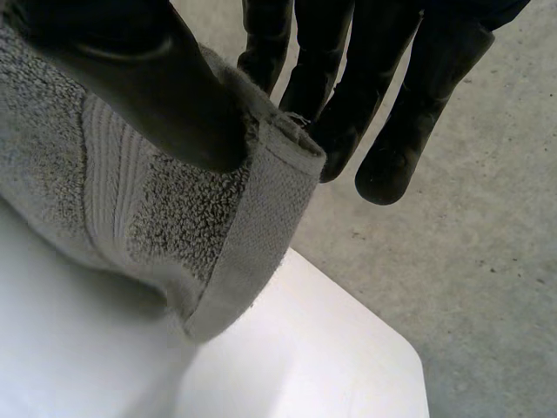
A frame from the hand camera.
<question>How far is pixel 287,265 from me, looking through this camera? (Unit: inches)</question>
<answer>25.6 inches</answer>
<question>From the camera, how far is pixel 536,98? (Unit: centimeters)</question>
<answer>55.6 centimeters</answer>
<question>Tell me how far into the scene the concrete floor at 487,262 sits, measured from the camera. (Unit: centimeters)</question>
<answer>61.4 centimeters</answer>
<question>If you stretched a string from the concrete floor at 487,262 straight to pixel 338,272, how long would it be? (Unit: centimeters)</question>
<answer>27.3 centimeters</answer>
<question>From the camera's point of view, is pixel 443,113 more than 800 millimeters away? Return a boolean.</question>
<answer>false</answer>
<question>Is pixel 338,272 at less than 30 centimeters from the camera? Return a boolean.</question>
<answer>false</answer>
